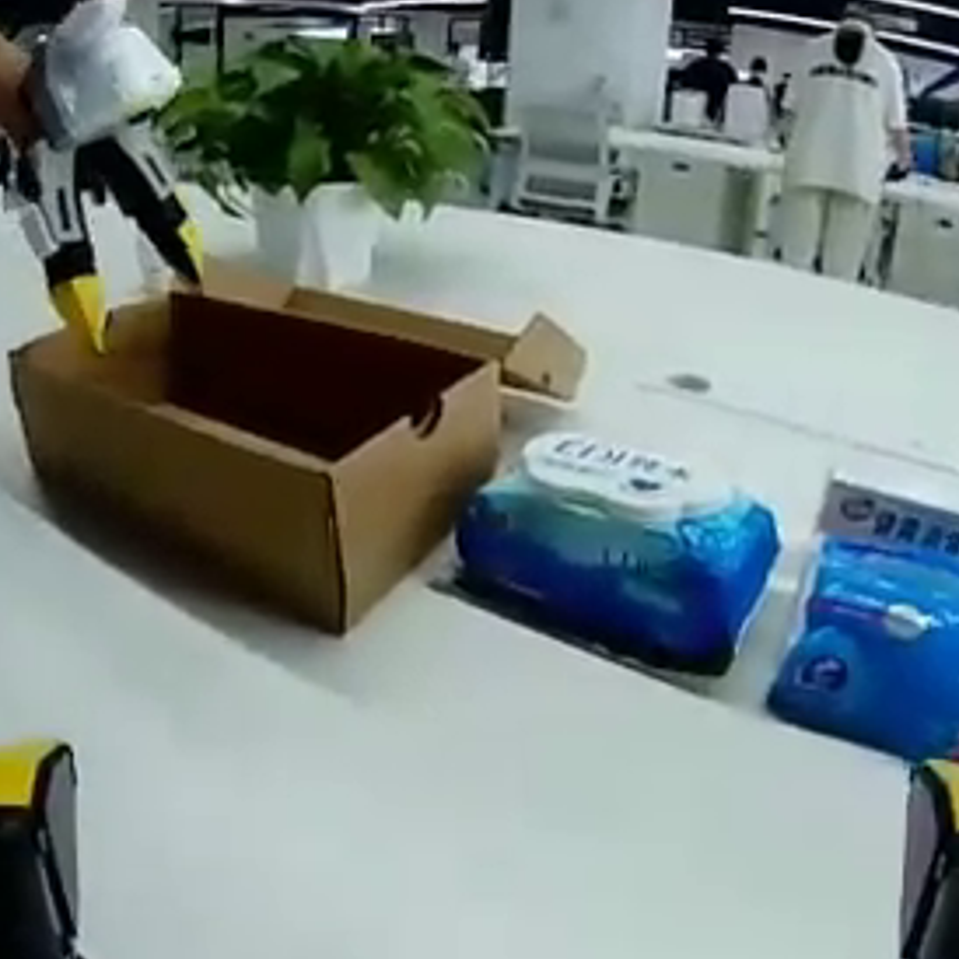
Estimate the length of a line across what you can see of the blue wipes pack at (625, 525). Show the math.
True span ≈ 9.5 cm
Opposite edges: (581, 635), (653, 456)
Span in pixels = √((653 − 581)² + (635 − 456)²) = 193 px
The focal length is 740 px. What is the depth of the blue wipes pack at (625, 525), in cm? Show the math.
Depth = focal length × true span ÷ span in pixels = 740 × 9.5 ÷ 193 = 36.4 cm
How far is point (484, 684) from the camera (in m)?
0.318
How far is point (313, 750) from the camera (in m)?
0.275
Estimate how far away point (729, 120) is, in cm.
511.7
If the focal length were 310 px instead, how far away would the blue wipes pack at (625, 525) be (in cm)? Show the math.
Depth = focal length × true span ÷ span in pixels = 310 × 9.5 ÷ 193 = 15.3 cm
